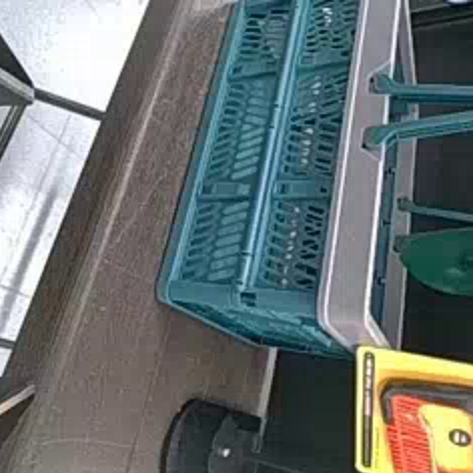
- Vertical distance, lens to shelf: 208 millimetres
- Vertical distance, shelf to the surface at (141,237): 0 millimetres
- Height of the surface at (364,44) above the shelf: 132 millimetres
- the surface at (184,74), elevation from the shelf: 0 millimetres
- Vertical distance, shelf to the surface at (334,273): 133 millimetres
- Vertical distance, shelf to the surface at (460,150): 194 millimetres
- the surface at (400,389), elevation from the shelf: 166 millimetres
